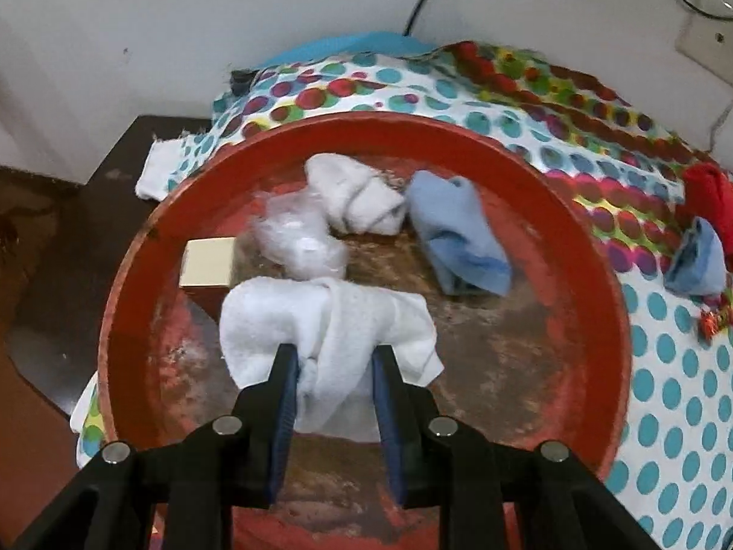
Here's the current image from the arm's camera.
hey, in this photo is the small box near (207, 270) on the left or right side of the round tray near (536, 363)?
A: right B: left
B
Is the width of the white cloth near (358, 200) too great for fingers that open to 100 mm?
A: Yes B: No
B
Image question: is the small box near (207, 270) up or down from the round tray near (536, 363)?
A: down B: up
B
quick one: in the image, would the round tray near (536, 363) go down or up to get to the white cloth near (358, 200)?
A: down B: up
B
I need the white cloth near (358, 200) at the small box near (207, 270). Do I move it left or right in the picture?
A: right B: left
B
